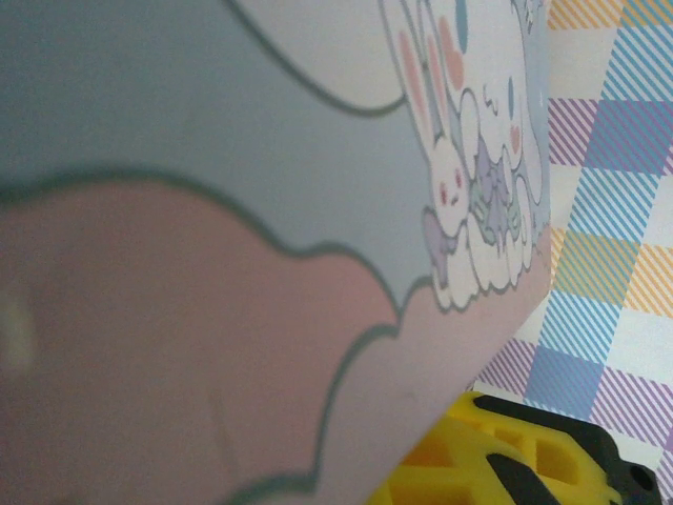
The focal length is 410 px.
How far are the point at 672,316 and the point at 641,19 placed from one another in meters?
0.373

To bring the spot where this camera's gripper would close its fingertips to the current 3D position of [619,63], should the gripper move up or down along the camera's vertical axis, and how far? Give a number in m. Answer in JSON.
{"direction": "up", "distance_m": 0.279}

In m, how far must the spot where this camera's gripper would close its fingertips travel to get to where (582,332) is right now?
0.607

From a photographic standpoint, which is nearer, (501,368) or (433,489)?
(433,489)

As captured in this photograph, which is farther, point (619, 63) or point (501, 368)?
point (501, 368)

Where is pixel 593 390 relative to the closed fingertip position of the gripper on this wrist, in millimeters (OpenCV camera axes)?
(372, 159, 486)

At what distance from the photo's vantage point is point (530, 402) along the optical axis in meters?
0.628

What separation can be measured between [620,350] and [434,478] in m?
0.636

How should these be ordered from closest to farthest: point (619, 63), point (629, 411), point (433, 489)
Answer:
point (433, 489), point (619, 63), point (629, 411)

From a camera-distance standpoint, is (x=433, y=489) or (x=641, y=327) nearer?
(x=433, y=489)

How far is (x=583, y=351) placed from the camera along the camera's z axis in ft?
1.907

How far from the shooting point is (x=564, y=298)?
0.587 metres

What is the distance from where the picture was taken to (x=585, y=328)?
0.576 metres

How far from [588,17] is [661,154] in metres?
0.202

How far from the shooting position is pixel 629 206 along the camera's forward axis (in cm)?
53.4

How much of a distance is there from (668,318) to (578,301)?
100 mm

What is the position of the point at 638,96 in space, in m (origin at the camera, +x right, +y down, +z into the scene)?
(0.390, -0.199, 0.517)

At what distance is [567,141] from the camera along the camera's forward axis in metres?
0.564

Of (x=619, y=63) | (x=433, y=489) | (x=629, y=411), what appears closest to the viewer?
(x=433, y=489)

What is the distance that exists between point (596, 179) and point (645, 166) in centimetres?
5.3

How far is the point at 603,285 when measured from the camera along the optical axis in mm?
560

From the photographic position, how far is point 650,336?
0.537m

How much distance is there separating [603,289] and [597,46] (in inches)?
12.68

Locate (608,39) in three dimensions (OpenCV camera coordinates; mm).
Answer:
(359, -277, 527)

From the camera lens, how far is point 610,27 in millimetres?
525

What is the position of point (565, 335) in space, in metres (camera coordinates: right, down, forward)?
(0.339, 0.117, 0.591)

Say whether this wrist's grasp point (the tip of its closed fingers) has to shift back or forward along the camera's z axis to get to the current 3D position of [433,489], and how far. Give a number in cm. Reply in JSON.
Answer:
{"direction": "back", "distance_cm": 3.5}
